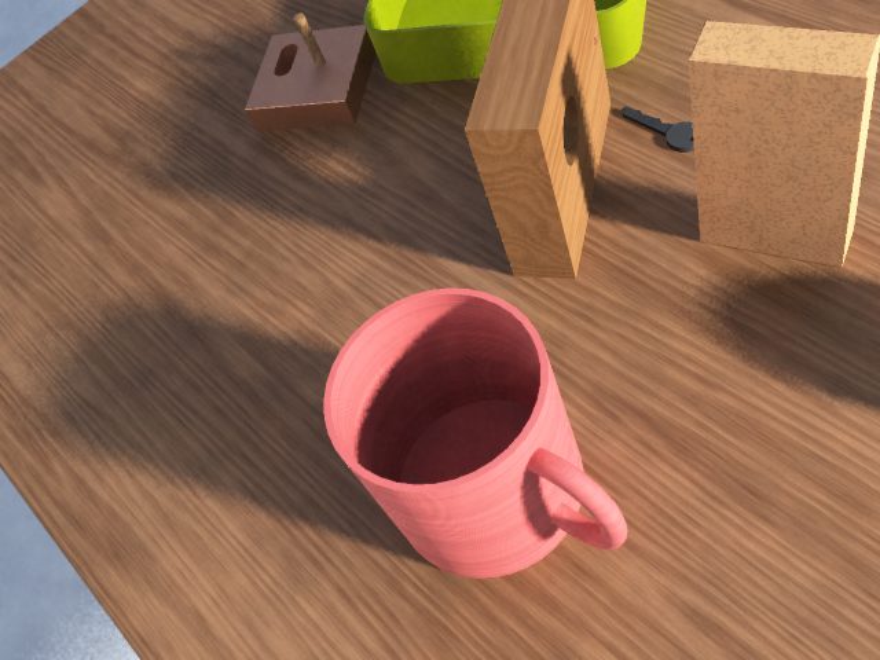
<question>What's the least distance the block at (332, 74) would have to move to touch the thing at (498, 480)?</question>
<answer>22.8 centimetres</answer>
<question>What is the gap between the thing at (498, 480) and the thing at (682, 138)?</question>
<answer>17.4 centimetres</answer>
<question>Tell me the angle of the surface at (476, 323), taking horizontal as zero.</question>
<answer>90 degrees</answer>
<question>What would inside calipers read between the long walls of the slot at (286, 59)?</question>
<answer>1.3 centimetres</answer>
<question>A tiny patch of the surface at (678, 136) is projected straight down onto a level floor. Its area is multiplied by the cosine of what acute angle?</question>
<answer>0 degrees</answer>
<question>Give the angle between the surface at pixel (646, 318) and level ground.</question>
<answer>0 degrees</answer>
